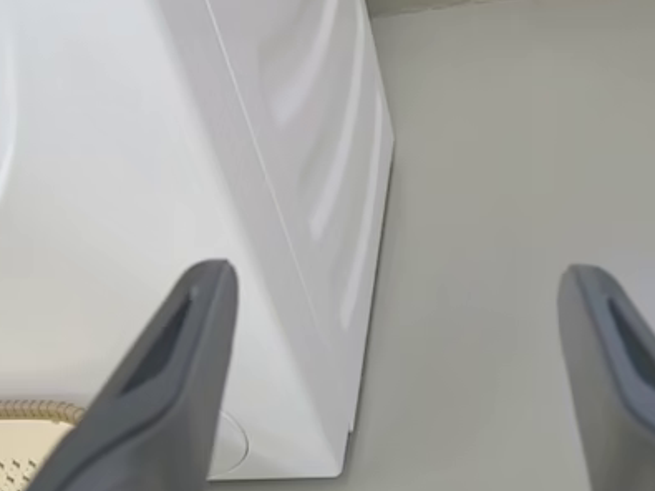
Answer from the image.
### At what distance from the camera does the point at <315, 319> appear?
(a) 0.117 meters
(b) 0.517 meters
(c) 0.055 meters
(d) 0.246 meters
(b) 0.517 meters

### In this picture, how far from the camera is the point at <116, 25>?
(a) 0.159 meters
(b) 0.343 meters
(b) 0.343 meters

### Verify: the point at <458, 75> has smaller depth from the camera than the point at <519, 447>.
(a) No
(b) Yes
(a) No

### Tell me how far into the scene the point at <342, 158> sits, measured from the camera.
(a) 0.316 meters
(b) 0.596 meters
(b) 0.596 meters

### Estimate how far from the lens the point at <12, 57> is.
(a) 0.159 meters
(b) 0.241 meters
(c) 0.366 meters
(c) 0.366 meters

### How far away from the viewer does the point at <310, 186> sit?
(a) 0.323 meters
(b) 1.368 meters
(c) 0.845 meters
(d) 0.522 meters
(d) 0.522 meters

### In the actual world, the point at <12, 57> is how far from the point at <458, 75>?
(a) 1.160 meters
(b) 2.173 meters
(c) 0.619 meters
(c) 0.619 meters

